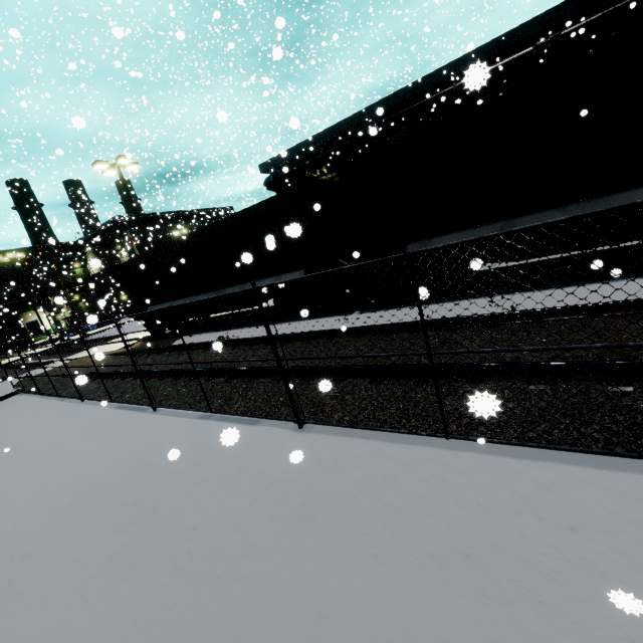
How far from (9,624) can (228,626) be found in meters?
2.57

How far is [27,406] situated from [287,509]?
1215cm

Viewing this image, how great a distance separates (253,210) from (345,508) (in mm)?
9458

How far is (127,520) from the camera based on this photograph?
418 cm

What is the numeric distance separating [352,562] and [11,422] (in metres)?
11.6

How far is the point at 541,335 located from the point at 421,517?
3674mm

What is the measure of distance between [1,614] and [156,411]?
3813 mm

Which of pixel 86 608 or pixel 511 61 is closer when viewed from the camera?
pixel 86 608

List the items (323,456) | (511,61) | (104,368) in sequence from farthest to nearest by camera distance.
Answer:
1. (511,61)
2. (104,368)
3. (323,456)

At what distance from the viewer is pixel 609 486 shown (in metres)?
2.63

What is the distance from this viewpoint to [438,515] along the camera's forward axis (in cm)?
300

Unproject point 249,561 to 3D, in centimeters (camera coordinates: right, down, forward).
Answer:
(-70, 235, 315)

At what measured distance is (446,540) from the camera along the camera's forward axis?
9.27ft

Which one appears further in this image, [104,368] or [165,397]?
[104,368]

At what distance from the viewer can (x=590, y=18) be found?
1614 centimetres

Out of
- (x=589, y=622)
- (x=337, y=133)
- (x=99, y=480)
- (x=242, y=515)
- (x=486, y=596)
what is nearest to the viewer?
(x=589, y=622)

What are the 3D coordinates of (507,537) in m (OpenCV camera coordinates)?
(1.55, 1.79, 2.67)

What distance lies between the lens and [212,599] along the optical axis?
2.95m

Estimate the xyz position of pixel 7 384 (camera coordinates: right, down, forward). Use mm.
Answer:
(-15717, 3143, 16094)

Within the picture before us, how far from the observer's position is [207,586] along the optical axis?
3.08 m

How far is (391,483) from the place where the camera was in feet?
11.3

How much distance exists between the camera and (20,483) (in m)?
5.71

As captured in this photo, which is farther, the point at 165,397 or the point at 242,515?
the point at 165,397
